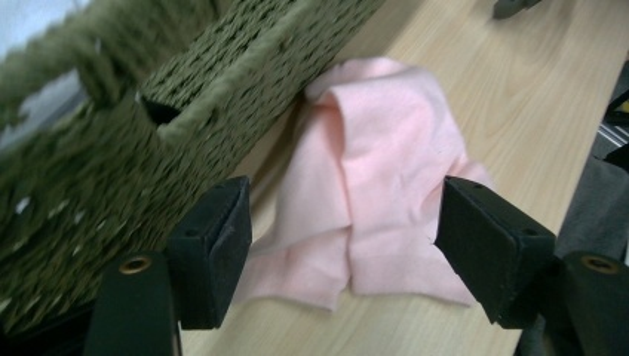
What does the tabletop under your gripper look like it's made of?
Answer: Light-coloured wood or wood laminate
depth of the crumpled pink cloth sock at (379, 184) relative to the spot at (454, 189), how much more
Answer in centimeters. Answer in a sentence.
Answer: The crumpled pink cloth sock at (379, 184) sits deeper in the scene than the spot at (454, 189), by 9.2 cm.
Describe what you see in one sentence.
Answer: A crumpled pink cloth lies on a light wooden surface between my two black gripper fingers, next to a green woven basket.
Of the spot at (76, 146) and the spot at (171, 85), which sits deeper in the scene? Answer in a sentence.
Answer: Between the spot at (171, 85) and the spot at (76, 146), the one that lies farther from the camera is the spot at (171, 85).
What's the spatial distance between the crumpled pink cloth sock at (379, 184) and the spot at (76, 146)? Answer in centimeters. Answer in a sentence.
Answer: The segment joining the crumpled pink cloth sock at (379, 184) and the spot at (76, 146) has a length of 14.5 cm.
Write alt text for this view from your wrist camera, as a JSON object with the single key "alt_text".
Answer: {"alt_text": "Black gripper fingers on either side of a rumpled pink cloth on a pale wooden surface, with a green woven basket at the left."}
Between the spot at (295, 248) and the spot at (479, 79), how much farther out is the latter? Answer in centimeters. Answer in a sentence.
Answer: The depth of the spot at (479, 79) minus the depth of the spot at (295, 248) comes out to 6.3 cm.
